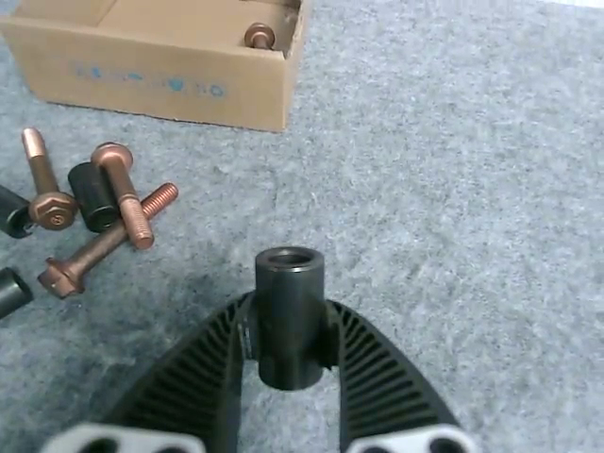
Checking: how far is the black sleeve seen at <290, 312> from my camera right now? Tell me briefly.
Close to 0.116 m.
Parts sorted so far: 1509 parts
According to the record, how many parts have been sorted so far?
1509 parts
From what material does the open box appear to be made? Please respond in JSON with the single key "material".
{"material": "cardboard"}
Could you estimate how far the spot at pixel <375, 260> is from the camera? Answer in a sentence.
I'd estimate 0.208 m.
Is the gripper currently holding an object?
Yes, it is.
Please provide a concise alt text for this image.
A gripper holds a dark cylinder above a grey surface, with copper-coloured bolts and other dark cylinders to the left.
